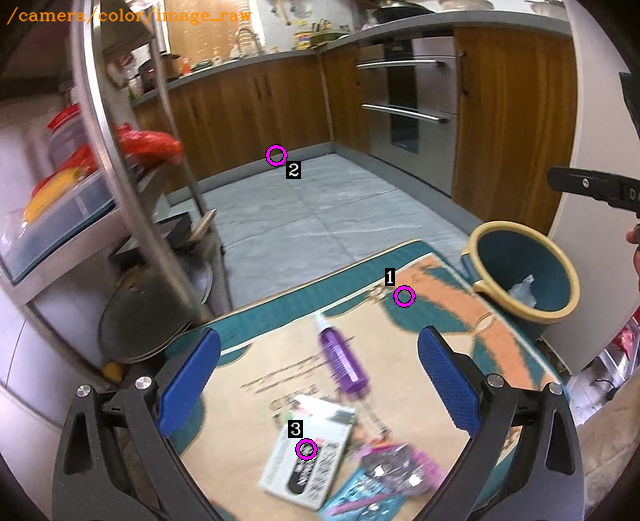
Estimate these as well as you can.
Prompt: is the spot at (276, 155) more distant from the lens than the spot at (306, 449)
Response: Yep.

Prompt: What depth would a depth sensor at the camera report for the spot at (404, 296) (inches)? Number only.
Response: 14.3

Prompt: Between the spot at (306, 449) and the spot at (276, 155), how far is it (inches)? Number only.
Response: 63.8

